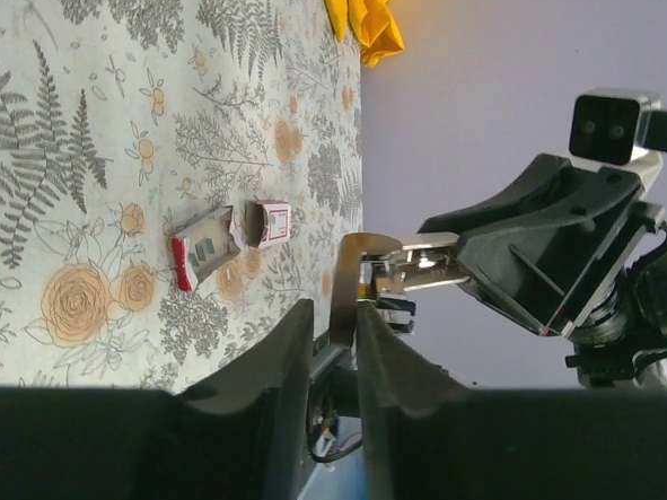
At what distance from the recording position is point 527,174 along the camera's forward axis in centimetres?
26.3

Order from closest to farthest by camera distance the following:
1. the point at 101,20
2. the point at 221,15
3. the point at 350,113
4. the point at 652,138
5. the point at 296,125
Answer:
the point at 101,20
the point at 652,138
the point at 221,15
the point at 296,125
the point at 350,113

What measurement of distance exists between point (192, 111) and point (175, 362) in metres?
0.171

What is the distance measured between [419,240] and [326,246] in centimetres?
41.3

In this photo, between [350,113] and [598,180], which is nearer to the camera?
[598,180]

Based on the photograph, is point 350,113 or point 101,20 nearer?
point 101,20

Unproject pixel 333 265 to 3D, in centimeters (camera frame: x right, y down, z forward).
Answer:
(0.0, 2.3, 64.0)

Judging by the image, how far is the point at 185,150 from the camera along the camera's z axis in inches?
11.75

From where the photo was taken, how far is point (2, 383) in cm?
18.2

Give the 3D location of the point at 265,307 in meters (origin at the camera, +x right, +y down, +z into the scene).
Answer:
(-0.065, 0.055, 0.422)

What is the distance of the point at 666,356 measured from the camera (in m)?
0.310

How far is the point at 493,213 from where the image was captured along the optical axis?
0.230 metres

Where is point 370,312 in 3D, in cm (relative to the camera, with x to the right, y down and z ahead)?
(1.1, 1.8, 12.7)

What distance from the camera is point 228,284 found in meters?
0.353

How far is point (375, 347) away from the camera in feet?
0.325

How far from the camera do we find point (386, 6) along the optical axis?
31.55 inches

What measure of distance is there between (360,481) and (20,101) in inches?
31.65

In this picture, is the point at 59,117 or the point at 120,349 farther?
the point at 120,349

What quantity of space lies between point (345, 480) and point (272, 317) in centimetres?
41.3

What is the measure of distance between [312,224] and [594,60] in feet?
1.976

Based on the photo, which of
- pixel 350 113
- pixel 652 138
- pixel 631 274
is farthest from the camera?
pixel 350 113

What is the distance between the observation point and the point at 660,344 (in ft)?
0.998

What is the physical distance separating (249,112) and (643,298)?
33.5cm
